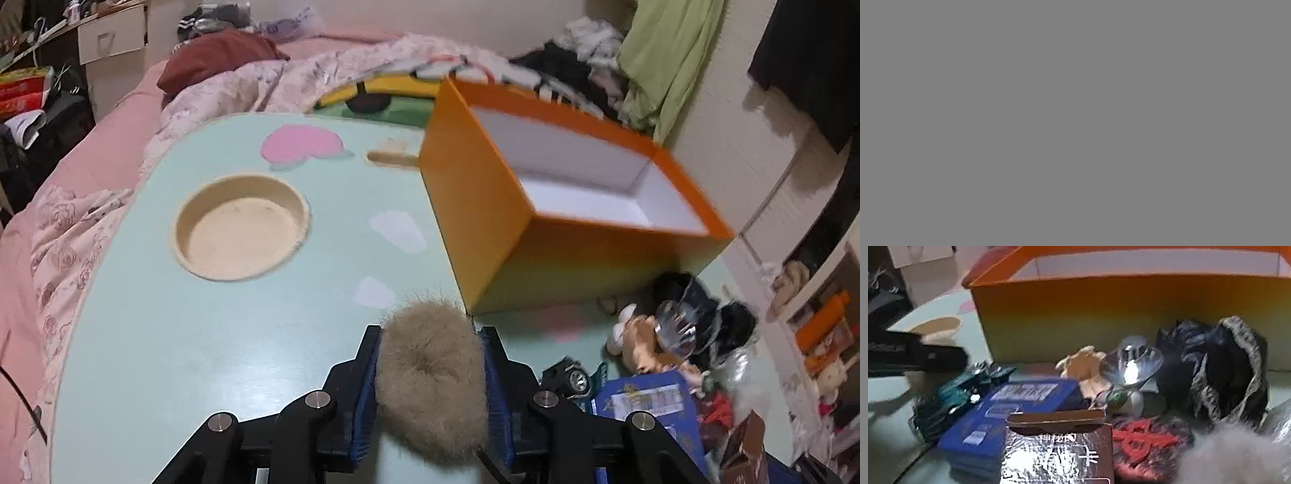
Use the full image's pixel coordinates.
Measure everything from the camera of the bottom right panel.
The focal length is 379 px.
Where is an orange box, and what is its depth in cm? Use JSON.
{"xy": [1145, 302], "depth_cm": 21.5}
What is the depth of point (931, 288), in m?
1.511
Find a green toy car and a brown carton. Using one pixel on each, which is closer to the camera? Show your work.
Green toy car: pixel (955, 395), depth ≈ 21.9 cm
Brown carton: pixel (1056, 479), depth ≈ 11.8 cm
Comparison: 11.8 < 21.9
Closer: brown carton
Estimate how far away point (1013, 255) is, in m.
0.307
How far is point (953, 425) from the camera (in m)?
0.208
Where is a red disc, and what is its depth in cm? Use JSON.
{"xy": [1145, 443], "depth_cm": 15.1}
